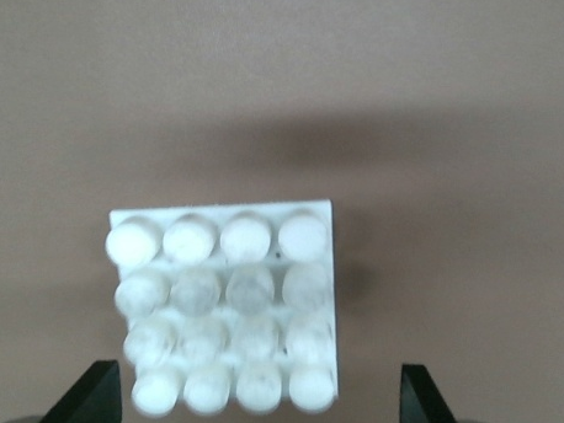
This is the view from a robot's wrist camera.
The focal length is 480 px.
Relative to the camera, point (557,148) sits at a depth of 10.0 in.
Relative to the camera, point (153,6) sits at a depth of 9.8 in.
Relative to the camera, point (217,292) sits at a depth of 10.8 in.
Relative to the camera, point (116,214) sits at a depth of 10.8 in.
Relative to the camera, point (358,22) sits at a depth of 9.6 in.
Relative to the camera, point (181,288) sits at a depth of 10.6 in.
